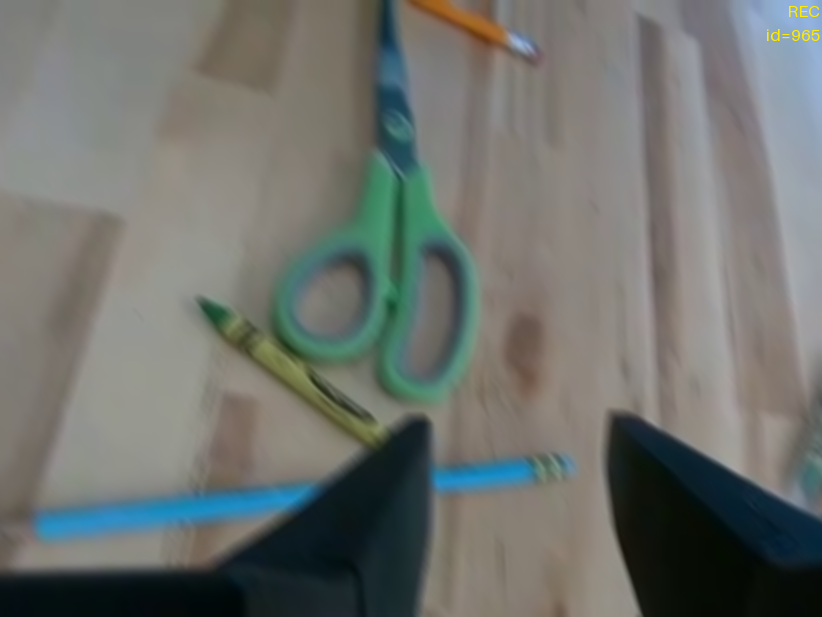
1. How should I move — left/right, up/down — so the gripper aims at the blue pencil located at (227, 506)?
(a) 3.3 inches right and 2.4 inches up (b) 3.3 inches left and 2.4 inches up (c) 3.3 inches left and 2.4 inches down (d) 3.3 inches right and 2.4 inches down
c
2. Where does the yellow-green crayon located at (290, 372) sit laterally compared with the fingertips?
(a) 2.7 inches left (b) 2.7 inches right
a
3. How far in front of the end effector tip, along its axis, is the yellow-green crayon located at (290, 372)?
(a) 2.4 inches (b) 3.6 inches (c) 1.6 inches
b
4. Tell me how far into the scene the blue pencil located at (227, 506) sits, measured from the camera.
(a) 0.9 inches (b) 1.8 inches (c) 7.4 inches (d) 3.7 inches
c
